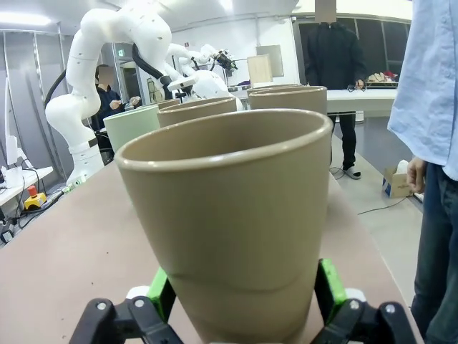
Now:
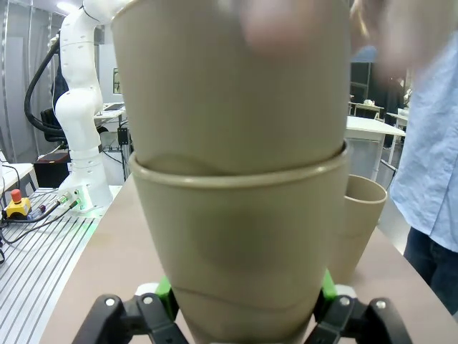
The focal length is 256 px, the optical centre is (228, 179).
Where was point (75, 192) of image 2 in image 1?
[76, 182]
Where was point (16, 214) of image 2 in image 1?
[33, 206]
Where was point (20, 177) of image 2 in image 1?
[39, 177]
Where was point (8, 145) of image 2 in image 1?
[57, 162]
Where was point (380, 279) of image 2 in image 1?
hidden
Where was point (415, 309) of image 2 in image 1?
hidden
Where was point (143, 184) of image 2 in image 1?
moved
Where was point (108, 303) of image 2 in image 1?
on the gripper
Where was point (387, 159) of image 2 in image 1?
hidden
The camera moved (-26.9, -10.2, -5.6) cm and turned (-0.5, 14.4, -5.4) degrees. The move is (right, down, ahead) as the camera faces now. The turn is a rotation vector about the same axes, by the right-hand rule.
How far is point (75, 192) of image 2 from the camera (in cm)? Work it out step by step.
In image 1: (76, 182)
Lens distortion: too large to triangulate
Depth by eye ≈ 74.6 cm
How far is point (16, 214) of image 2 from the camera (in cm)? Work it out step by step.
In image 1: (33, 206)
Lens distortion: too large to triangulate
Depth by eye ≈ 66.8 cm
